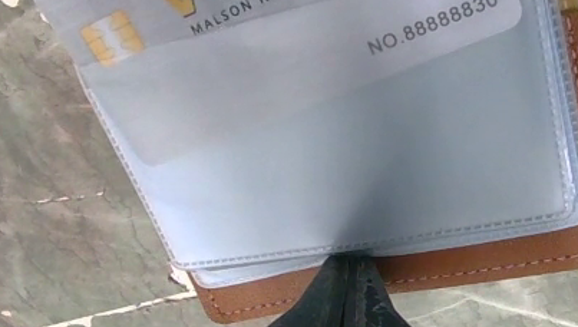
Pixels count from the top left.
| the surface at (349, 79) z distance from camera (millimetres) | 119 |
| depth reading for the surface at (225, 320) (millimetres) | 163 |
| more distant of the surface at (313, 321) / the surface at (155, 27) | surface at (155, 27) |
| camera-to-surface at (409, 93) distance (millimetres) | 118 |
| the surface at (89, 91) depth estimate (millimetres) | 136 |
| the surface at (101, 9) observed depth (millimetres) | 126 |
